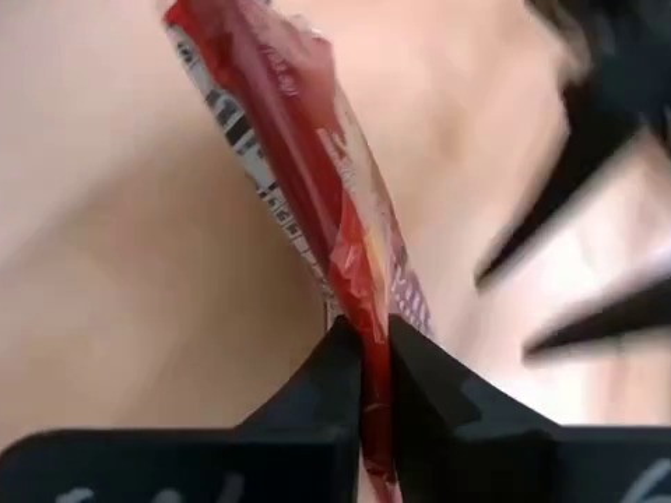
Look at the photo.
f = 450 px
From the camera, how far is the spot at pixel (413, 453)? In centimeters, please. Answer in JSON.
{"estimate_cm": 7.8}
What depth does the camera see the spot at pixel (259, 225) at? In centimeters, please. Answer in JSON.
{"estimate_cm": 14.9}
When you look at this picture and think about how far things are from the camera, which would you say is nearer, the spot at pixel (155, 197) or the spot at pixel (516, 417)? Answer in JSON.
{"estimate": "spot at pixel (516, 417)"}
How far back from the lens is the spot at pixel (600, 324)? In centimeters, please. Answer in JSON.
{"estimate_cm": 14.0}
